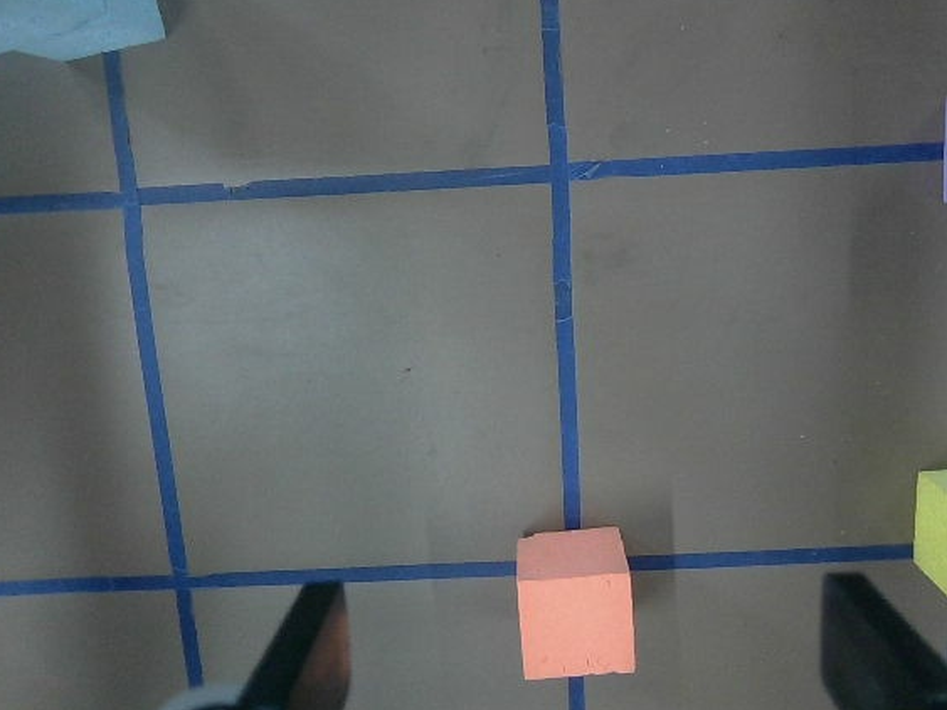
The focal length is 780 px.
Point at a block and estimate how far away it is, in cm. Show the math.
Position in the image: (576, 603)
Opposite edges: (569, 531), (581, 676)
Size in pixels = √((581 - 569)² + (676 - 531)²) = 145 px
True size ≈ 7.8 cm
Depth = focal length × true size / size in pixels = 780 × 7.8 / 145 = 42.0 cm
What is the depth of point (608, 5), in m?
0.422
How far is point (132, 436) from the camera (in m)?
0.471
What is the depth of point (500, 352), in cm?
45.8
